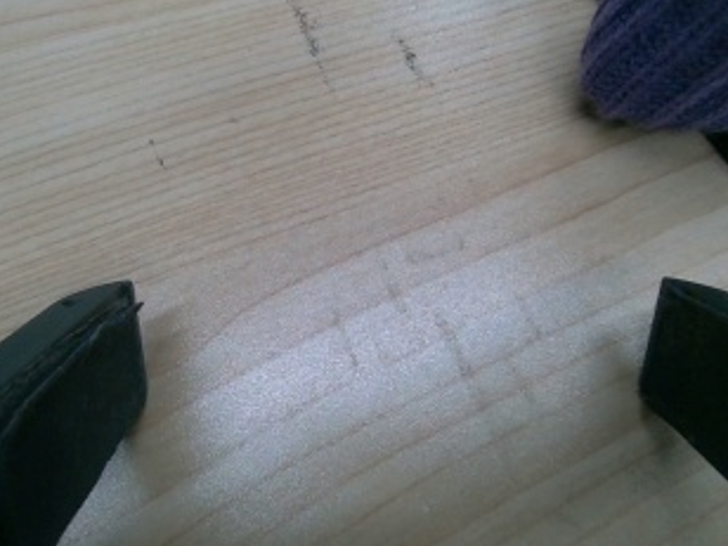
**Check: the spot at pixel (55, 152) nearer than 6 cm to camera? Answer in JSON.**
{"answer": false}

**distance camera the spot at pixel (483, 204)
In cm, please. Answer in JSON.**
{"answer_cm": 11.4}

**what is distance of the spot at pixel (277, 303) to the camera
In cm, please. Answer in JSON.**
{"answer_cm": 10.5}

